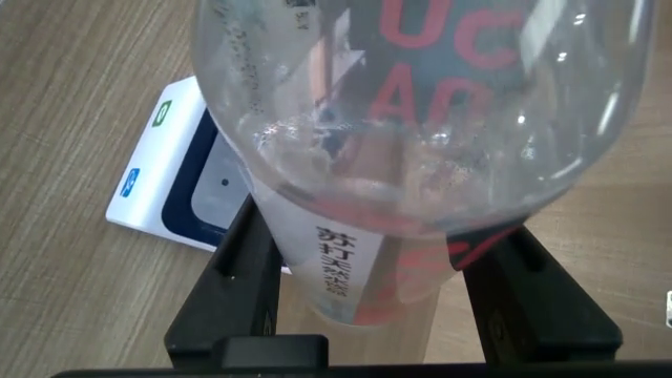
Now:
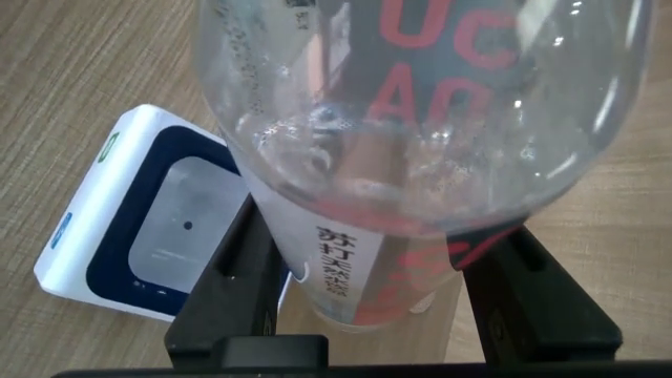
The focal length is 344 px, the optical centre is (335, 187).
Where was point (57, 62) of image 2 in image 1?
[111, 39]
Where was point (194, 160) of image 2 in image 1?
hidden
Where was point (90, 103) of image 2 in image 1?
[139, 75]
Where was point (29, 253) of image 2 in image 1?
[99, 204]
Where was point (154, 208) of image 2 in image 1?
[208, 164]
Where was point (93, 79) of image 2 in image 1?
[141, 54]
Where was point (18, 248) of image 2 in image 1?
[90, 199]
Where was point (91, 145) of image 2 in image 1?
[141, 112]
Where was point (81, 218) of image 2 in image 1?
[151, 172]
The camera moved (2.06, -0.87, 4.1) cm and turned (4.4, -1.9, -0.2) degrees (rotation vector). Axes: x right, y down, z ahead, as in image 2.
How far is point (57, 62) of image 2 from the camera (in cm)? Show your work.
In image 1: (111, 39)
Lens distortion: small
Corrected for the turn = (111, 39) rotated by (-4.4, 1.9, 0.2) degrees = (133, 71)
Shift in x = 133 - 57 = 76 px
Pixels from centre = 133 - 335 = -202 px
Depth = (focal length * move right - pixels from centre * move ahead) / shift = (344 * 2.06 - (-202) * 4.1) / 76 = (708.64 - (-828.2)) / 76 = 1536.84 / 76 = 20.2 cm
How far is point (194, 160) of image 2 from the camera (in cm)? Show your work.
In image 1: hidden, so can't triangulate
Depth ≈ 18.6 cm
